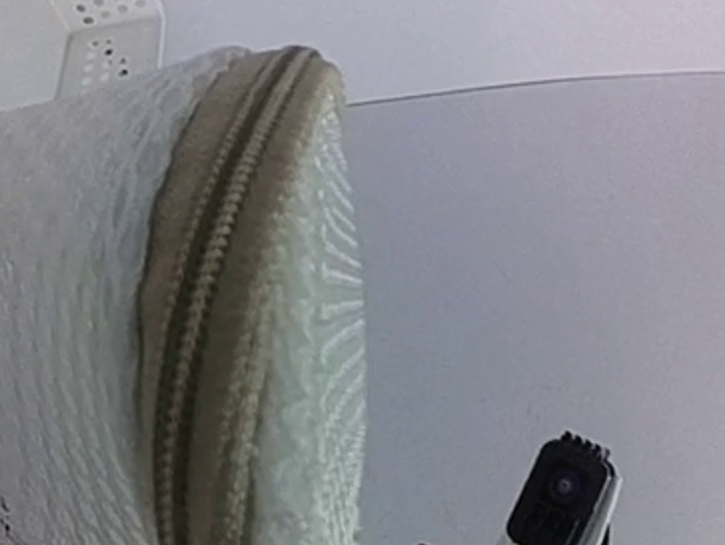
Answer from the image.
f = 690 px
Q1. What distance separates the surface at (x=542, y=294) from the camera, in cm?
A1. 82cm.

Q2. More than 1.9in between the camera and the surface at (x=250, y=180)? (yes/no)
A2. Yes.

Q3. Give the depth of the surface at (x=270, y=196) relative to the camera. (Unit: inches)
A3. 3in.

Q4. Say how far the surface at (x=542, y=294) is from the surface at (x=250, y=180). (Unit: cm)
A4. 77cm.

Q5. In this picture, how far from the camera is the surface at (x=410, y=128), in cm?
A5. 88cm.

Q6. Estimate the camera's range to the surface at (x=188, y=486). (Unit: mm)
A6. 74mm.

